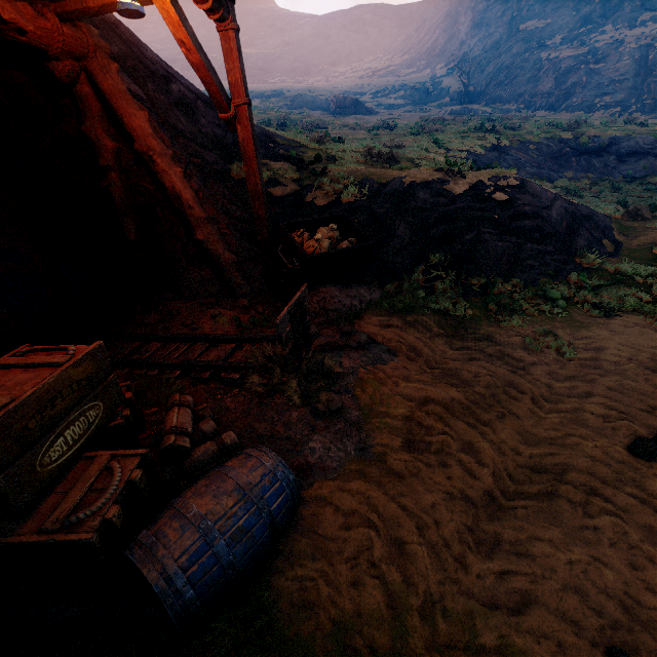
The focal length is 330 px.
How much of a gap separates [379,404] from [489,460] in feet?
3.94

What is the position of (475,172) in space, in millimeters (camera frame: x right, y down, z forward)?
(3885, -4102, 8664)

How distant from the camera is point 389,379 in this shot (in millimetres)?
4176

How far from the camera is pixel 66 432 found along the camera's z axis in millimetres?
2273

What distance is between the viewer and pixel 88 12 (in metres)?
4.51

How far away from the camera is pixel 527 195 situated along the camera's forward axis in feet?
26.9

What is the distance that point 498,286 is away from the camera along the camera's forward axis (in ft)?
21.8

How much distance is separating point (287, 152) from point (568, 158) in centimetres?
1753

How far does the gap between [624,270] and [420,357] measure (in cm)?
620

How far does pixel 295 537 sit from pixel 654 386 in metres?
4.63

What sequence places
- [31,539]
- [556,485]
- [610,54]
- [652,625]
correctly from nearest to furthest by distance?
[31,539] < [652,625] < [556,485] < [610,54]

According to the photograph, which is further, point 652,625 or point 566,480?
point 566,480

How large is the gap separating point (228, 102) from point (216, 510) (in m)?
5.46

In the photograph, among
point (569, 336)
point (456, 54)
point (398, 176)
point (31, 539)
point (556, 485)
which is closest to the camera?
point (31, 539)

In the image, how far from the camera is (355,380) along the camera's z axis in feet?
13.7

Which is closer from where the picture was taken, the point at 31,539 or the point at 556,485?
the point at 31,539

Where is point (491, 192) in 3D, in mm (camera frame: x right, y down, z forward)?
(3961, -3311, 7996)

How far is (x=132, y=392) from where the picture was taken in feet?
10.7

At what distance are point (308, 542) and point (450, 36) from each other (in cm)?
9244

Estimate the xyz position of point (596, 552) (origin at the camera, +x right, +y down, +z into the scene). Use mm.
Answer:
(1979, 1654, 2422)

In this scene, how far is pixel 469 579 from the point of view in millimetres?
2270

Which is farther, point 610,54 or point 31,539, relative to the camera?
point 610,54

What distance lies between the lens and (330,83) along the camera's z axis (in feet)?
242
